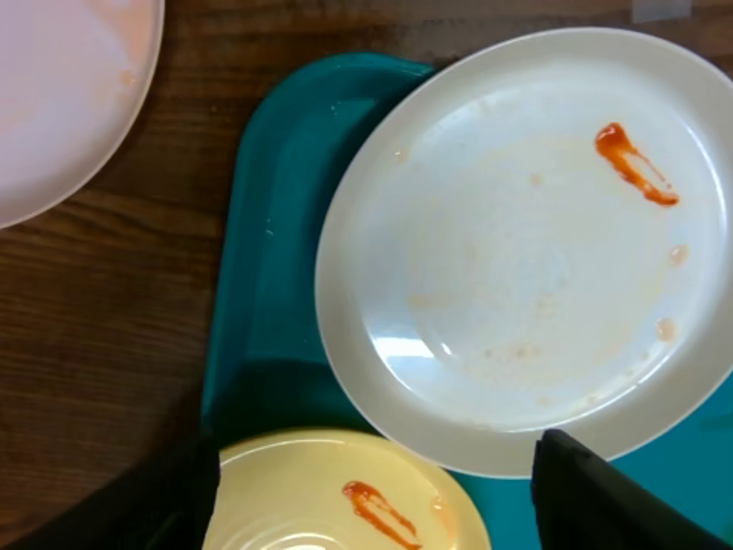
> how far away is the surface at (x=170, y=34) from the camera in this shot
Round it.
0.19 metres
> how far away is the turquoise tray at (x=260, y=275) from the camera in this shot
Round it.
0.22 metres
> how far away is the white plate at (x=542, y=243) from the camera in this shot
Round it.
0.22 metres
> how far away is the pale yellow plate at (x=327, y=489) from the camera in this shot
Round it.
0.24 metres
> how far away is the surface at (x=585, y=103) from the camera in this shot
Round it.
0.19 metres
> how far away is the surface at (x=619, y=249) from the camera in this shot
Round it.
0.22 metres
